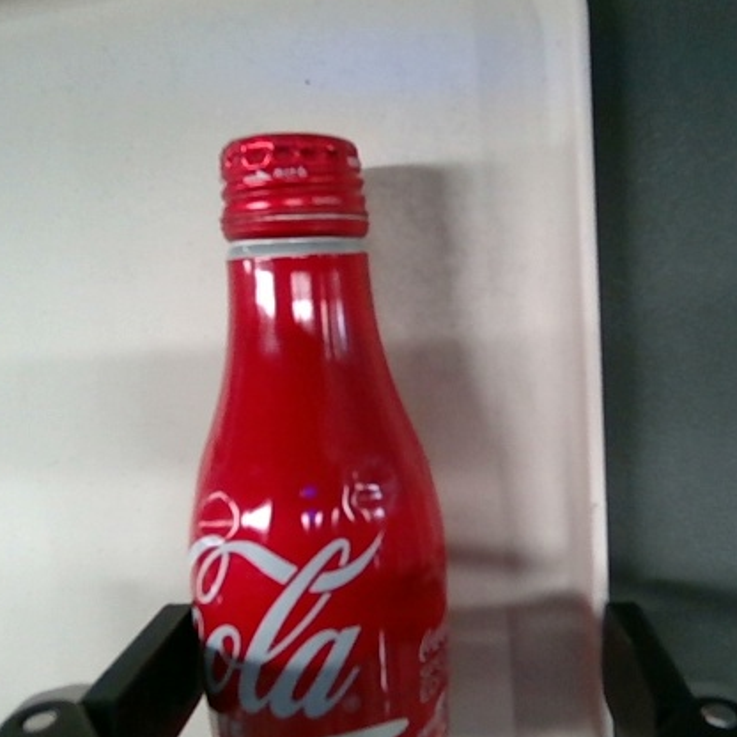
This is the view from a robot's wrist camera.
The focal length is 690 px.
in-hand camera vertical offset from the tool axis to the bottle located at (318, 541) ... 3.0 centimetres up
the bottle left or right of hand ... left
